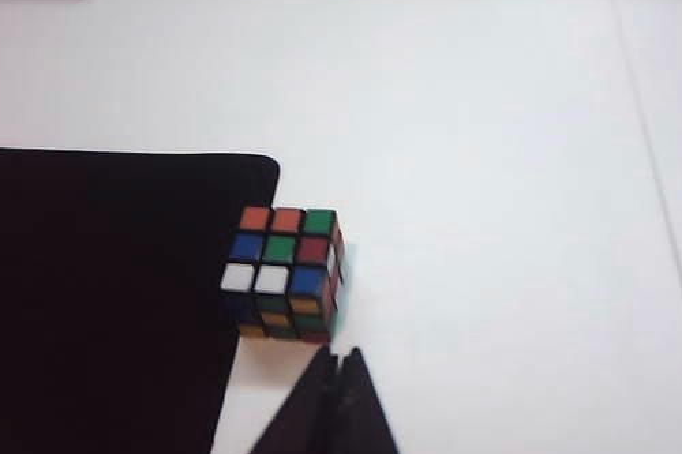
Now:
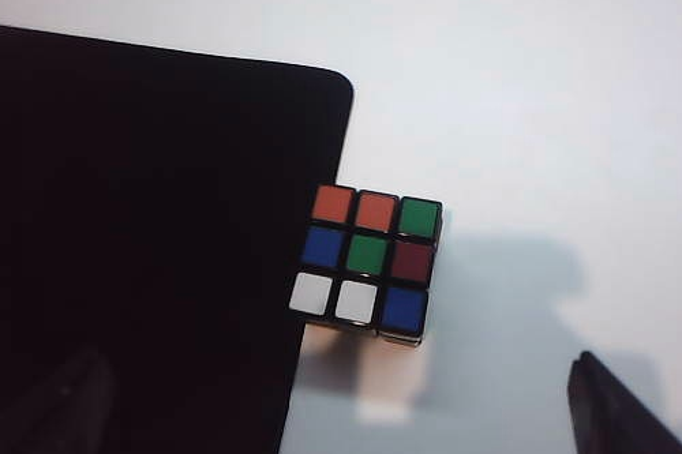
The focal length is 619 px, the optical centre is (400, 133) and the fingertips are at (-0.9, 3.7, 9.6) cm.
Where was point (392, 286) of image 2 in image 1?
[298, 267]
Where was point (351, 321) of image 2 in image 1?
[267, 293]
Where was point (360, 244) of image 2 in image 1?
[275, 241]
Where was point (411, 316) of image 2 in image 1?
[313, 285]
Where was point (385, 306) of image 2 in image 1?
[293, 279]
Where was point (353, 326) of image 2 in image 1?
[270, 299]
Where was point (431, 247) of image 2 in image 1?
[328, 240]
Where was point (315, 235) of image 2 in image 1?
[241, 239]
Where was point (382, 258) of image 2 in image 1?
[291, 248]
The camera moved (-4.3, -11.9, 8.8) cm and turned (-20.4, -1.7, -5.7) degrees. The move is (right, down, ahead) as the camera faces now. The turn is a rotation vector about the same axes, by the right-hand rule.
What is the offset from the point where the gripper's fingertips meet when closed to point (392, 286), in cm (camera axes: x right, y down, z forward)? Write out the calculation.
Match in image 1: (298, 267)
Lens distortion: small
With the camera's turn undone = (298, 267) rotated by (20.4, 1.7, 5.7) degrees = (316, 34)
Disparity in y = 34 - 286 = -252 px
Pixels from centre = 34 - 133 = -99 px
Depth = (focal length · move down - pixels from centre · move ahead) / disparity = (619 · (-11.9) - (-99) · 8.8) / (-252) = (-7366.1 - (-871.2)) / (-252) = -6494.9 / (-252) = 25.8 cm
Right of the camera = (x - centre x) · depth / focal length = (392 - 400) · 25.8 / 619 = -0.3 cm
Down from the camera = (y - centre y) · depth / focal length = (286 - 133) · 25.8 / 619 = 6.4 cm
From the fingertips = (right, down, depth) - fingertips = (-0.3, 6.4, 25.8) - (-0.9, 3.7, 9.6) = (0.6, 2.7, 16.2) cm
Between the fingers? no
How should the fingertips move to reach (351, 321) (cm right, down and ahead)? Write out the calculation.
Match in image 1: (267, 293)
Lens distortion: small
With the camera's turn undone = (267, 293) rotated by (20.4, 1.7, 5.7) degrees = (285, 56)
Disparity in y = 56 - 321 = -265 px
Pixels from centre = 56 - 133 = -77 px
Depth = (focal length · move down - pixels from centre · move ahead) / disparity = (619 · (-11.9) - (-77) · 8.8) / (-265) = (-7366.1 - (-677.6)) / (-265) = -6688.5 / (-265) = 25.2 cm
Right of the camera = (x - centre x) · depth / focal length = (351 - 400) · 25.2 / 619 = -2.0 cm
Down from the camera = (y - centre y) · depth / focal length = (321 - 133) · 25.2 / 619 = 7.7 cm
From the fingertips = (right, down, depth) - fingertips = (-2.0, 7.7, 25.2) - (-0.9, 3.7, 9.6) = (-1.1, 4.0, 15.6) cm
Between the fingers? no
